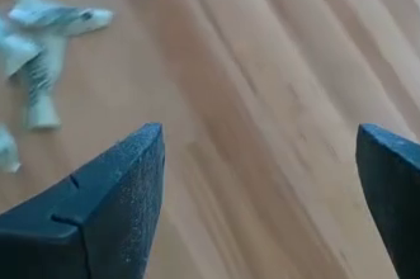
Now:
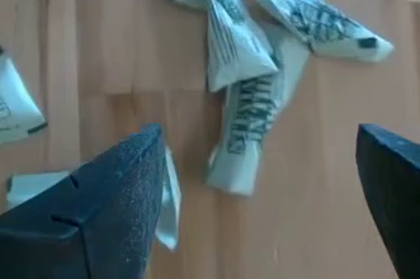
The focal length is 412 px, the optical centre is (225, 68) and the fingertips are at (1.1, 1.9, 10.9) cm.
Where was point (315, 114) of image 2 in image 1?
[81, 71]
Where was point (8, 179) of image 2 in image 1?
out of view
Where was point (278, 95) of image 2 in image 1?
[49, 65]
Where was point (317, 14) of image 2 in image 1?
[57, 13]
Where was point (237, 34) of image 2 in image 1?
[7, 42]
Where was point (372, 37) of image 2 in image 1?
[88, 11]
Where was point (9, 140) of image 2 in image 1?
out of view
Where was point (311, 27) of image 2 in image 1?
[56, 21]
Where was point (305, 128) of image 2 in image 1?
[78, 77]
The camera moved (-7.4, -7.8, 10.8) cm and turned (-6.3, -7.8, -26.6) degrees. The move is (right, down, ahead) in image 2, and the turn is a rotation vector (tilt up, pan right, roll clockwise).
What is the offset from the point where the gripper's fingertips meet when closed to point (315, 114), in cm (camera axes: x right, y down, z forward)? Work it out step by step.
Same point in image 1: (81, 71)
Lens distortion: small
Without the rotation = (81, 71) rotated by (6.3, 7.8, 26.6) degrees = (162, -23)
Parallax in x = 162 − 315 = -153 px
Pixels from centre = 162 − 225 = -63 px
Depth = (focal length × move right − pixels from centre × move ahead) ÷ parallax = (412 × (-7.4) − (-63) × 10.8) ÷ (-153) = (-3048.8 − (-680.4)) ÷ (-153) = -2368.4 ÷ (-153) = 15.5 cm
Right of the camera = (x − centre x) × depth ÷ focal length = (315 − 225) × 15.5 ÷ 412 = 3.4 cm
Down from the camera = (y − centre y) × depth ÷ focal length = (114 − 68) × 15.5 ÷ 412 = 1.7 cm
From the fingertips = (right, down, depth) − fingertips = (3.4, 1.7, 15.5) − (1.1, 1.9, 10.9) = (2.3, -0.2, 4.6) cm
Between the fingers? no
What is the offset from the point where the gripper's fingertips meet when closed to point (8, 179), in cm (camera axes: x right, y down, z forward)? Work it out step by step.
Same point in image 1: out of view, so can't triangulate
Depth by eye ≈ 13.4 cm
Right of the camera = (x − centre x) × depth ÷ focal length = (8 − 225) × 13.4 ÷ 412 = -7.1 cm
Down from the camera = (y − centre y) × depth ÷ focal length = (179 − 68) × 13.4 ÷ 412 = 3.6 cm
From the fingertips = (right, down, depth) − fingertips = (-7.1, 3.6, 13.4) − (1.1, 1.9, 10.9) = (-8.2, 1.7, 2.5) cm
Between the fingers? no
